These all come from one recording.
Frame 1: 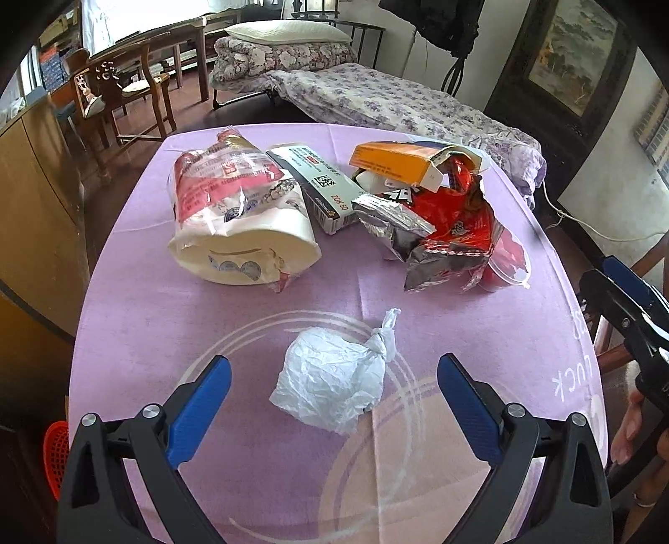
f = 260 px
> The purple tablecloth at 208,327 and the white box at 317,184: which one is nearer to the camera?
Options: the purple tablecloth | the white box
the purple tablecloth
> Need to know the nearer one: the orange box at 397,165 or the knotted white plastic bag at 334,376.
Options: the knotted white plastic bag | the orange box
the knotted white plastic bag
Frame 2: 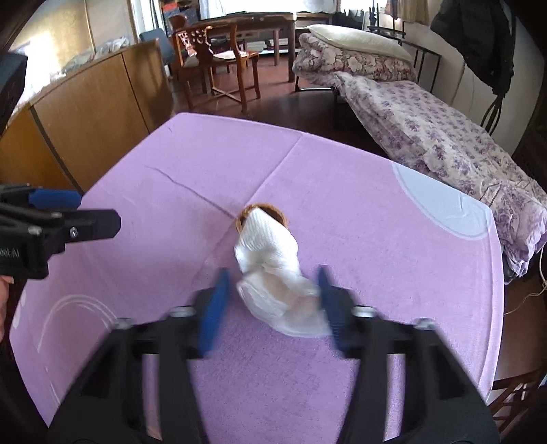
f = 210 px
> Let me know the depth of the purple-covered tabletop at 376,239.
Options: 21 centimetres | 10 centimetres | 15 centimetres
15 centimetres
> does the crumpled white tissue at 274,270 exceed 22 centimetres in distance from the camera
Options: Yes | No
No
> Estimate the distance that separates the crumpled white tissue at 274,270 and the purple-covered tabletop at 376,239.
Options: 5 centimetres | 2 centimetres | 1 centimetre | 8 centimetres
8 centimetres
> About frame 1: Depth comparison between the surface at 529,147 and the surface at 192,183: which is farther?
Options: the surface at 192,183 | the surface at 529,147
the surface at 529,147
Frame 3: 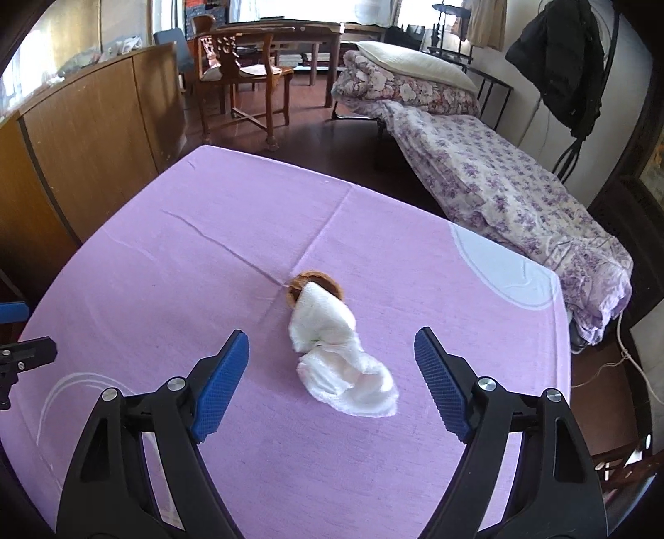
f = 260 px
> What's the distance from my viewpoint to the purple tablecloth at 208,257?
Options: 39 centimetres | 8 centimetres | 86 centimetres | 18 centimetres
18 centimetres
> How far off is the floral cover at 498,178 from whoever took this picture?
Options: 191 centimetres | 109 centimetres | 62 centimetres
62 centimetres
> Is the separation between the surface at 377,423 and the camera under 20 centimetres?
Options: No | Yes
Yes
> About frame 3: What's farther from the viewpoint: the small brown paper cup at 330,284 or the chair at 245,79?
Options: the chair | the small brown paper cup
the chair
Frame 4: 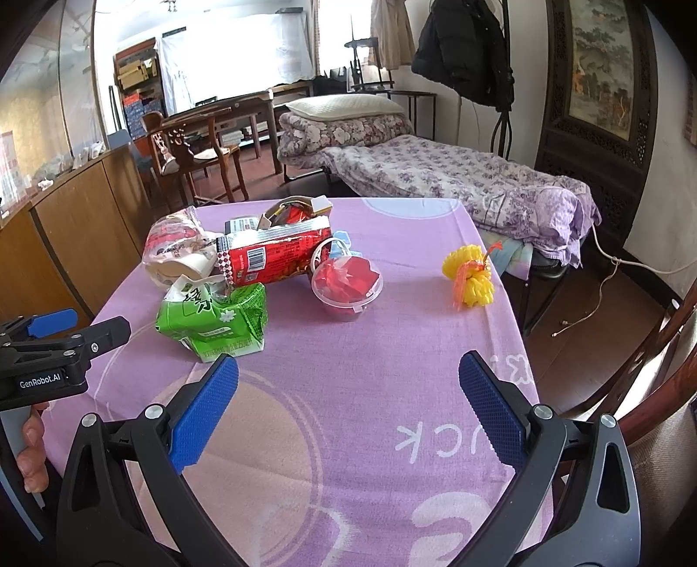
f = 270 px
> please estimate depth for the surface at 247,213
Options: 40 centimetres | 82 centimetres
40 centimetres
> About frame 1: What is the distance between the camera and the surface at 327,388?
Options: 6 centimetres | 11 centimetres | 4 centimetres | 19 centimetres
11 centimetres
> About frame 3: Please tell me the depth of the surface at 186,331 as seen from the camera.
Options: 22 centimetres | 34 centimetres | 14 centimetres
14 centimetres
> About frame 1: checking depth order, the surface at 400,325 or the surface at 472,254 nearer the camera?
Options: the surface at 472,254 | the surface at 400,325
the surface at 472,254
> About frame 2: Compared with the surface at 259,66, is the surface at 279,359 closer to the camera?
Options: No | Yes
Yes
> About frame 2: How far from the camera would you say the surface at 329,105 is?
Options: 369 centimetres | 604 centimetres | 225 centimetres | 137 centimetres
137 centimetres
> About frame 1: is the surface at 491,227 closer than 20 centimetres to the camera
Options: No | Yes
Yes
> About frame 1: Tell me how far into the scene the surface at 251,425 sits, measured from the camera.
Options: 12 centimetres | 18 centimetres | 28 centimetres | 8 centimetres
12 centimetres
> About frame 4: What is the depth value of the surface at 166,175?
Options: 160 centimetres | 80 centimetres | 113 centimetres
113 centimetres
